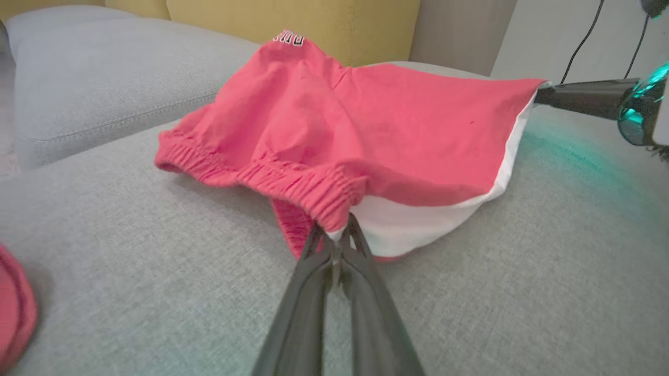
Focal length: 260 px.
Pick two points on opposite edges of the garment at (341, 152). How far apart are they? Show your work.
Physical size ~ 23.8 cm
Opposite edges: (180, 121), (506, 185)
Apparent size = sqrt((506 - 180)**2 + (185 - 121)**2) = 332 px
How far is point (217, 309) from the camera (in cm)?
11.3
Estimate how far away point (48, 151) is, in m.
0.34
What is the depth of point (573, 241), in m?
0.16
